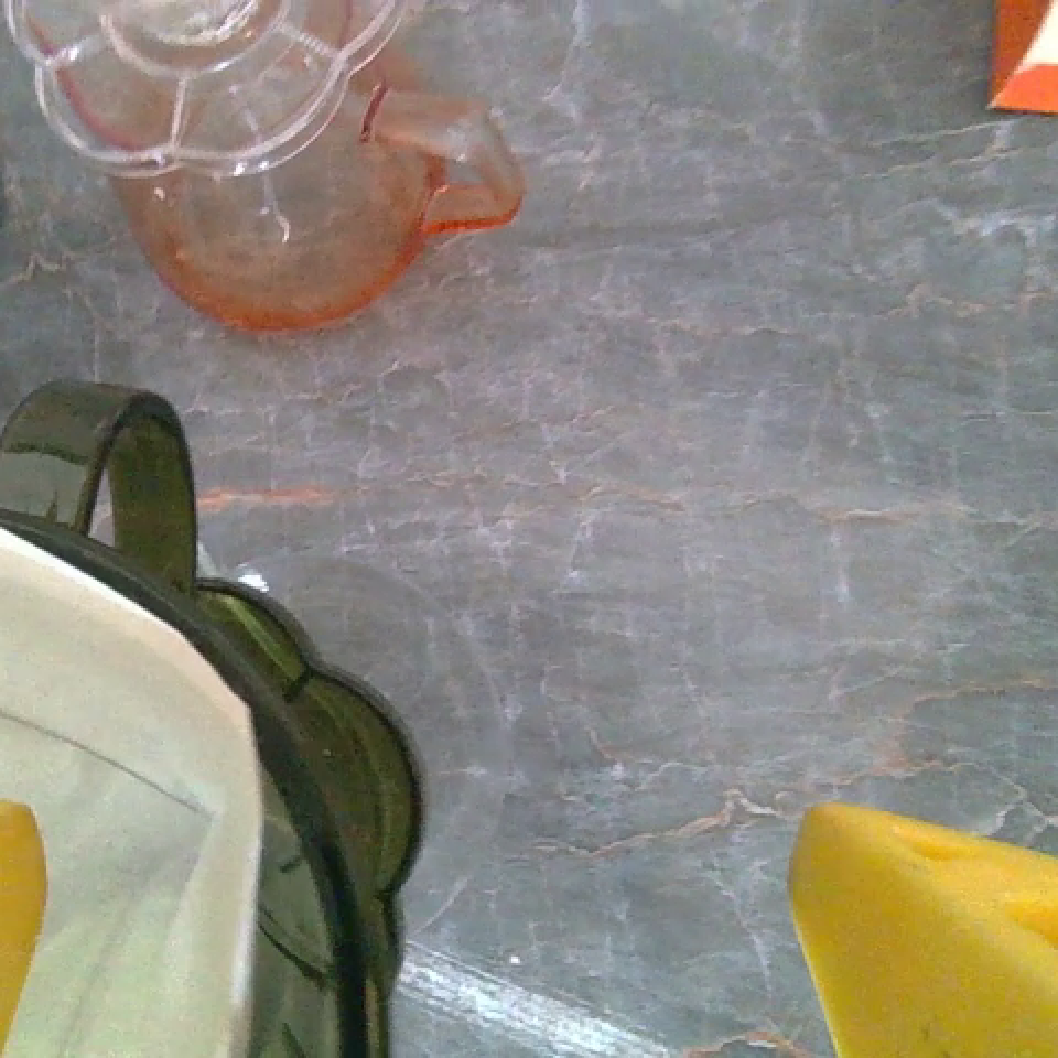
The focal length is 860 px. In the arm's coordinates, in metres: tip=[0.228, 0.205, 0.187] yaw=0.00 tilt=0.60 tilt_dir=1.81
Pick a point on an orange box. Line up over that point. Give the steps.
Orange box: pixel (1050, 42)
Going straight down, the gripper lands at: (417, 845)
Error right in the picture ≈ 0.154 m
Error up in the picture ≈ 0.185 m
Picture right, in the arm's axes = (cos(yaw), sin(yaw)) = (cos(0.00), sin(0.00)) = (1.000, 0.000)
Picture up, in the arm's axes = (-sin(yaw), cos(yaw)) = (0.000, 1.000)
Move = error right * picture right + error up * picture up = 0.154 * (1.000, 0.000) + 0.185 * (0.000, 1.000) = (0.154, 0.185) m
New position = tip + move = (0.228, 0.205) + (0.154, 0.185) = (0.382, 0.390) m
Distance to move = sqrt(0.154^2 + 0.185^2) = 0.241 m
Lined up before the move (within 0.02 m)? 0.241 >= 0.02, so no
